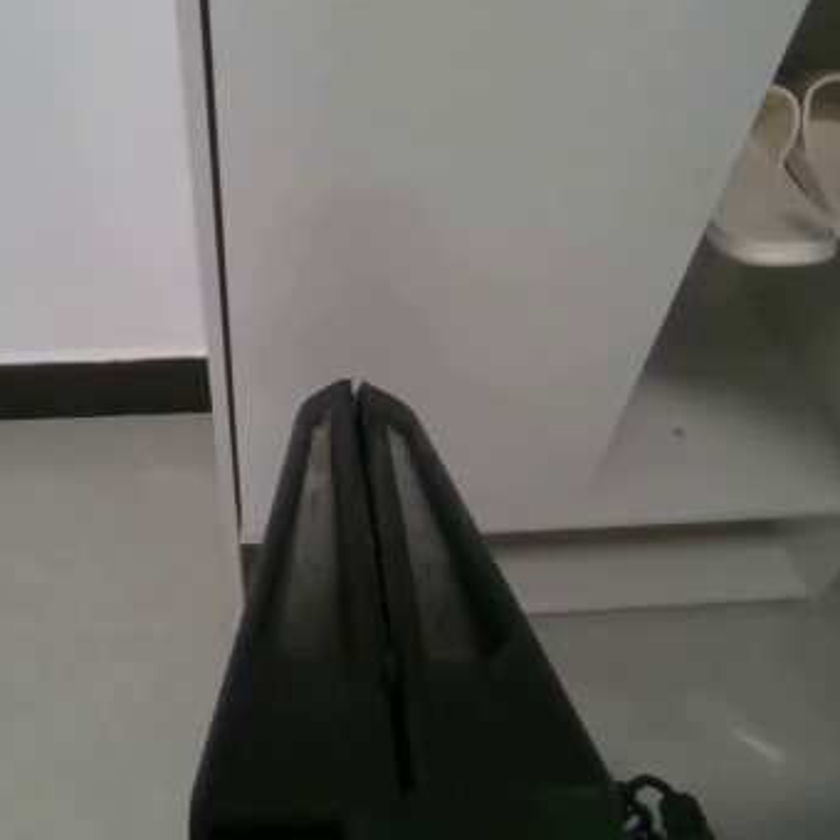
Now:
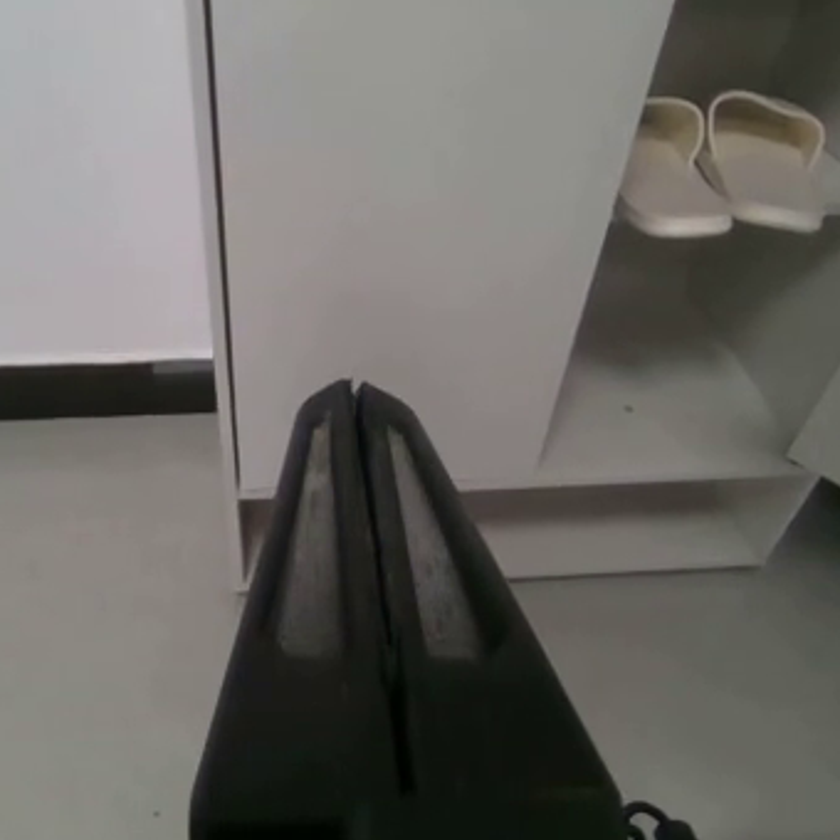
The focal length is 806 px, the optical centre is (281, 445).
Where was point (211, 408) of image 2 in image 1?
[206, 409]
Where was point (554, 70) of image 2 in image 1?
[649, 68]
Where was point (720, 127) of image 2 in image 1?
[814, 117]
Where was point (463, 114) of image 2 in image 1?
[528, 123]
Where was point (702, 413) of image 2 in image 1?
[762, 438]
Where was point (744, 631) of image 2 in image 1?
[794, 675]
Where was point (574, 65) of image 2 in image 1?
[675, 62]
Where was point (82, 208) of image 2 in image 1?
[59, 194]
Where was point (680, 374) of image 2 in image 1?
[737, 389]
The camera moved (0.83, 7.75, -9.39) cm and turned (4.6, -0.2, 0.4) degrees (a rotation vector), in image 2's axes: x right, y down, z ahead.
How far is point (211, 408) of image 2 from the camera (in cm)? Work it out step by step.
Match in image 1: (206, 409)
Lens distortion: small
Corrected for the turn = (206, 409) rotated by (-4.6, 0.2, -0.4) degrees = (209, 474)
Parallax in y = 474 - 408 = 66 px
Pixels from centre = 474 - 445 = 29 px
Depth = (focal length * move down - pixels from centre * move ahead) / parallax = (806 * 7.75 - 29 * (-9.39)) / 66 = (6246.5 - (-272.31)) / 66 = 6518.81 / 66 = 98.8 cm
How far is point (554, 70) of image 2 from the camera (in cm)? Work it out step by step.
Match in image 1: (649, 68)
Lens distortion: small
Corrected for the turn = (649, 68) rotated by (-4.6, 0.2, -0.4) degrees = (638, 141)
Parallax in x = 638 - 554 = 84 px
Pixels from centre = 638 - 281 = 357 px
Depth = (focal length * move right - pixels from centre * move ahead) / parallax = (806 * 0.83 - 357 * (-9.39)) / 84 = (668.98 - (-3352.23)) / 84 = 4021.21 / 84 = 47.9 cm
